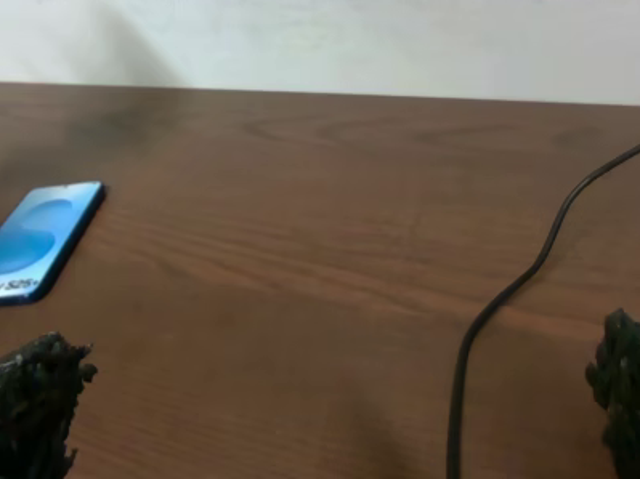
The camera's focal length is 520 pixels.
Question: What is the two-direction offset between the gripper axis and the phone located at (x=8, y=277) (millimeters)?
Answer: Left: 233 mm, down: 147 mm

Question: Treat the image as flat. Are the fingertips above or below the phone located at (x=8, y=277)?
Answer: Below

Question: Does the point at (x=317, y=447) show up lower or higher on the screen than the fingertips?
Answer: Lower

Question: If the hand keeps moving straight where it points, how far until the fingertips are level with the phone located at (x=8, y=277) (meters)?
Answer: 0.246 m

